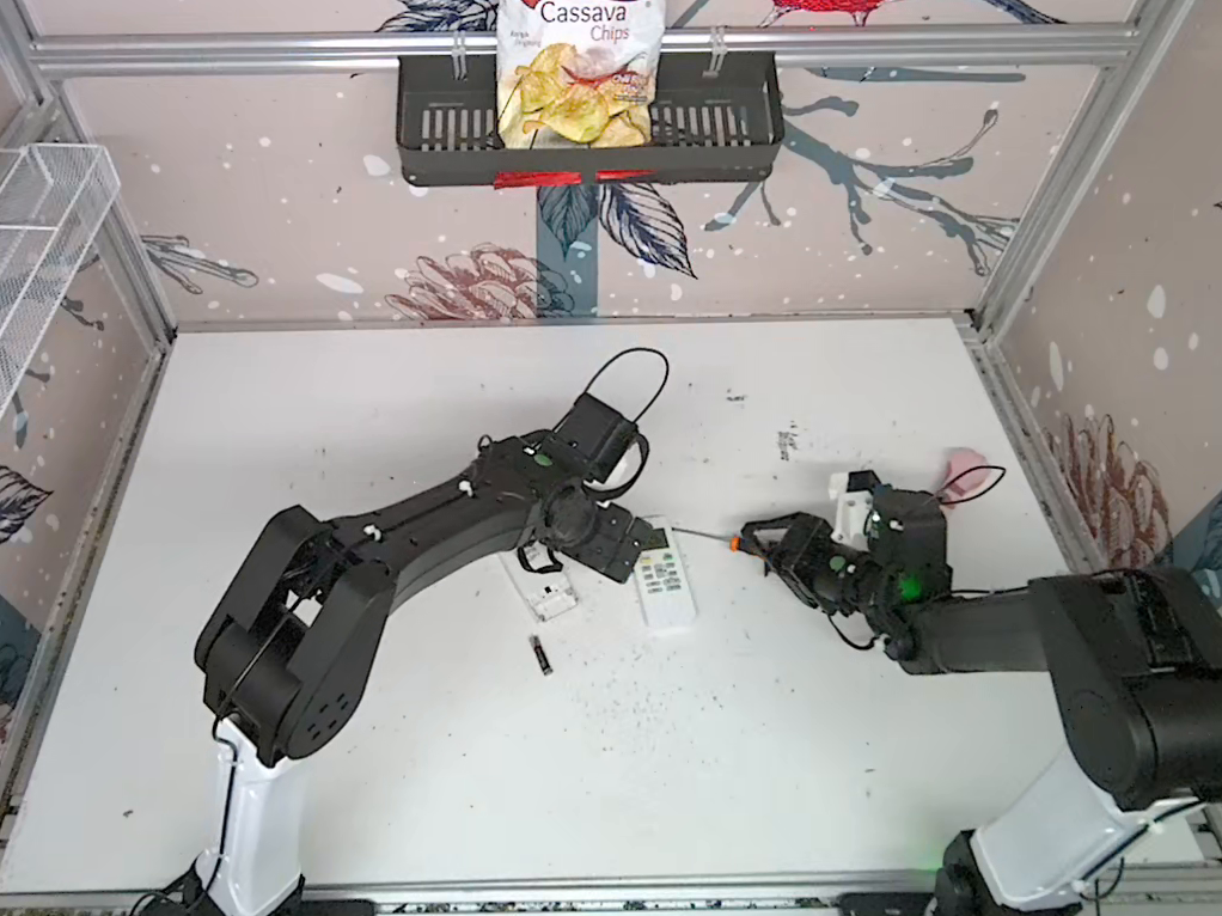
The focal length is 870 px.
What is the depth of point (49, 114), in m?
0.97
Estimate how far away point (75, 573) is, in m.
1.04
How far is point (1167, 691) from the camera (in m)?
0.49
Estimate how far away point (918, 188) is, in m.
1.12
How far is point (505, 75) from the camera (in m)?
0.89
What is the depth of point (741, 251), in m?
1.21
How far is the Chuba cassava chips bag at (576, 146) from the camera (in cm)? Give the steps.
Real size ~ 16.1 cm
Edges: (499, 146), (652, 145)
Size in pixels = sqrt((652 - 499)**2 + (146 - 145)**2) = 153 px
Depth = focal length * real size / size in pixels = 870 * 16.1 / 153 = 91.5 cm
